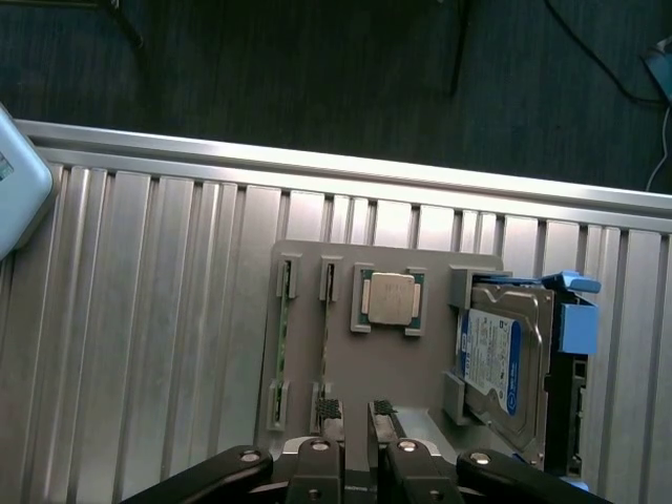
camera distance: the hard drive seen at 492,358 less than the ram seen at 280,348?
yep
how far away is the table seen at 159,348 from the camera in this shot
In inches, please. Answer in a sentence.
The table seen at 159,348 appears at a camera distance of 14.4 inches.
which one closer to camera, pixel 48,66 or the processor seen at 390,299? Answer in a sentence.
Of pixel 48,66 and the processor seen at 390,299, the shallower in depth is the processor seen at 390,299.
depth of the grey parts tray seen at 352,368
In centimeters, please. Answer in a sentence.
The z-distance from the camera to the grey parts tray seen at 352,368 is 36.4 centimeters.
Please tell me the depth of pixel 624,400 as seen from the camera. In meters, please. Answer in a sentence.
Pixel 624,400 has a depth from the camera of 0.383 meters.
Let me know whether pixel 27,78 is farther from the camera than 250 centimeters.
nope
